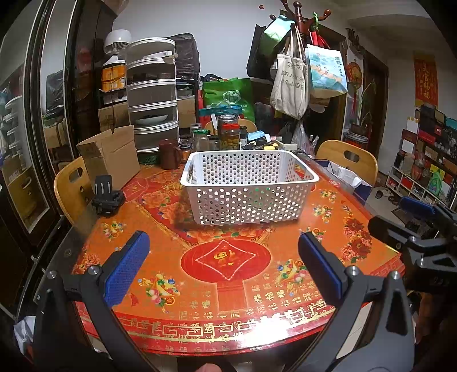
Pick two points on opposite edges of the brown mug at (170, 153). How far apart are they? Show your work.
Real size ~ 9.1 cm
Edges: (159, 155), (181, 153)
Size in pixels = sqrt((181 - 159)**2 + (155 - 153)**2) = 22 px
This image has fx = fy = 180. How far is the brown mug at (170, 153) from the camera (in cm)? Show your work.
Distance = focal length * real size / size in pixels = 180 * 9.1 / 22 = 74.5 cm
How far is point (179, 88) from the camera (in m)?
1.012
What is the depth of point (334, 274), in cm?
6.4
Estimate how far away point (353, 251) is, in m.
0.304
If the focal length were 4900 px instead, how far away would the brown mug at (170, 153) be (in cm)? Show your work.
Distance = focal length * real size / size in pixels = 4900 * 9.1 / 22 = 2026.8 cm
